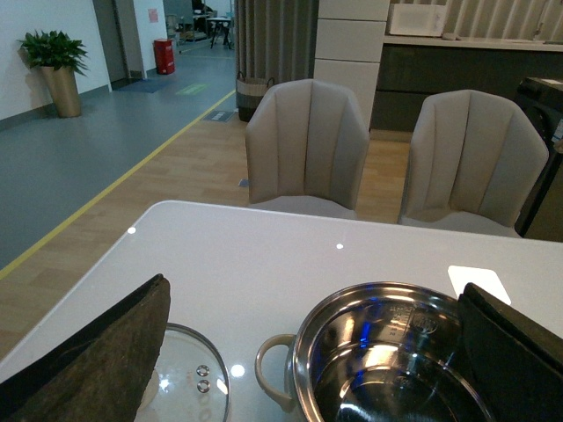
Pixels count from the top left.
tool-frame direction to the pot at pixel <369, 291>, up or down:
down
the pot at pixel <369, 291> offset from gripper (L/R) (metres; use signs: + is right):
0.095
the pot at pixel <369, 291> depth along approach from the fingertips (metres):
0.232
